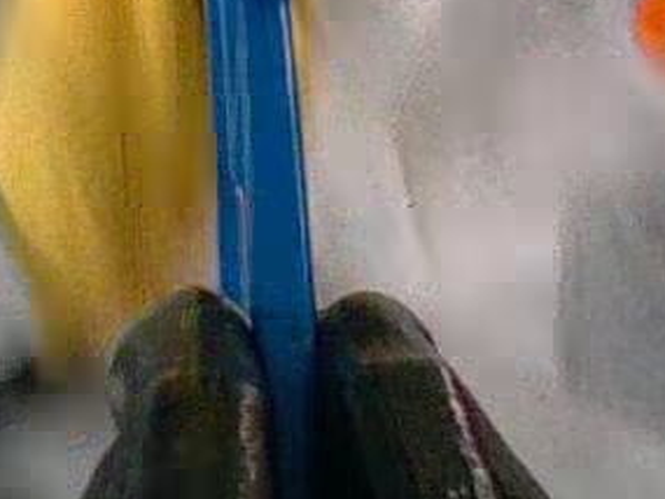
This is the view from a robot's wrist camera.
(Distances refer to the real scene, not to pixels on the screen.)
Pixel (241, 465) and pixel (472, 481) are 0.6 inches apart.
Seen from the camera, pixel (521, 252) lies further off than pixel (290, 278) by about 30.7 inches.
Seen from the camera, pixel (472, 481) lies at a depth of 2.6 inches.
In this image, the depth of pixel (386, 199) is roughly 34.9 inches.
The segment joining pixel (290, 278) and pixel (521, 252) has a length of 31.5 inches.
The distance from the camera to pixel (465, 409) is 2.9 inches.
